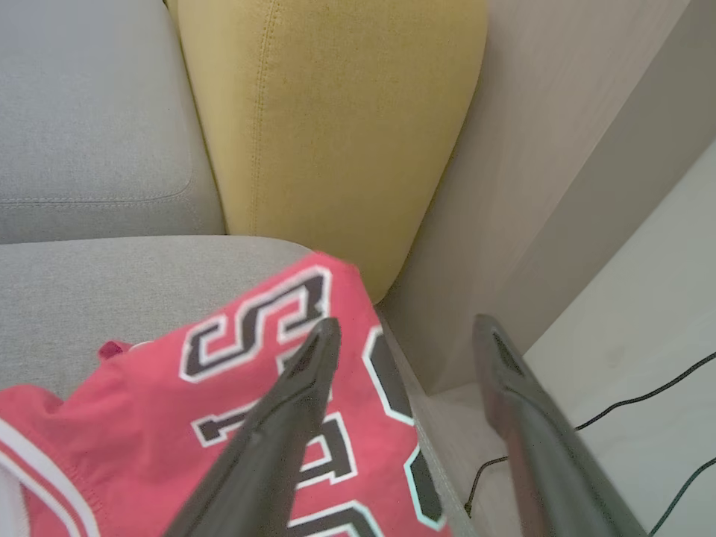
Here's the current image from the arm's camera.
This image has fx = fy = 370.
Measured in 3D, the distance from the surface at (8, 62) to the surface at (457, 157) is 73.6 centimetres.
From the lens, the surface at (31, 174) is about 46.9 centimetres away.
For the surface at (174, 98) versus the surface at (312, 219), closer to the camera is the surface at (312, 219).
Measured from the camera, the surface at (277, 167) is 48.7 centimetres away.
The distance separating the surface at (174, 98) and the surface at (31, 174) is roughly 31.4 centimetres.
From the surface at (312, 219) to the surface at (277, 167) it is 8.9 centimetres.
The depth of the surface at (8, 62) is 64.7 centimetres.
